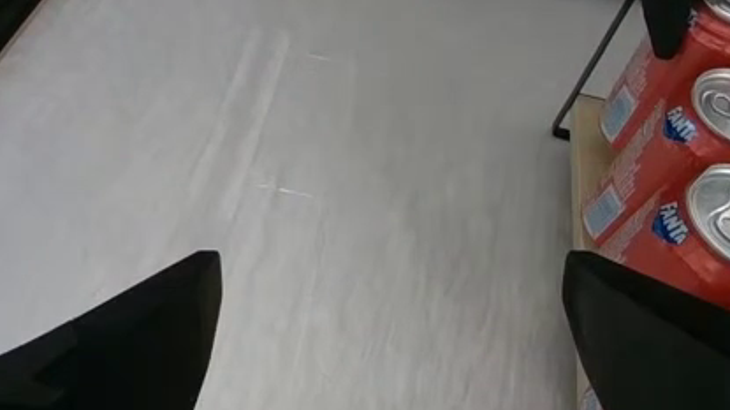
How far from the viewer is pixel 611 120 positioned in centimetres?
37.0

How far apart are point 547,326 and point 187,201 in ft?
0.866

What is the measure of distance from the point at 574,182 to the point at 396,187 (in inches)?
4.98

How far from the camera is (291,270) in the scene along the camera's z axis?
15.29 inches

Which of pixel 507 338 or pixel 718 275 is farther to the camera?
pixel 507 338

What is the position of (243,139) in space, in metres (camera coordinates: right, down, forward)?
(-0.095, -0.051, 0.437)

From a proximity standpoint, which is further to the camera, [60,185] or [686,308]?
[60,185]

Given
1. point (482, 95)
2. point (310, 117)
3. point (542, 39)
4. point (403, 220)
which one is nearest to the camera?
point (403, 220)

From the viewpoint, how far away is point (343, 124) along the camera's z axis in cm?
45.9

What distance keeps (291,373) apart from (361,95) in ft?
0.771

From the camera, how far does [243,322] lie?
1.198 ft

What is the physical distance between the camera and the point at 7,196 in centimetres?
38.4

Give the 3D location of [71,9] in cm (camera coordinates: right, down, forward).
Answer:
(-26.1, -17.3, 48.2)

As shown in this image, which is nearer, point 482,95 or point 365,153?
point 365,153

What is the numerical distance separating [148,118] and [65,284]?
0.142m

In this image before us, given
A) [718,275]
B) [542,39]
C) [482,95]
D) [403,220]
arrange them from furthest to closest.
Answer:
[542,39], [482,95], [403,220], [718,275]

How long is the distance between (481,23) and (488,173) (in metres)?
0.174

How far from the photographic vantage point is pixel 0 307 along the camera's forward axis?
346 millimetres

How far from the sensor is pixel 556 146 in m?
0.477

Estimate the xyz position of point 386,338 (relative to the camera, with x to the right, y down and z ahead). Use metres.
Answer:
(0.013, 0.086, 0.373)

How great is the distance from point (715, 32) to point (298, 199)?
27.4 cm

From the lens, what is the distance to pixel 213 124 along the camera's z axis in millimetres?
441

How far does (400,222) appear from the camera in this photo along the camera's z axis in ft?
1.375
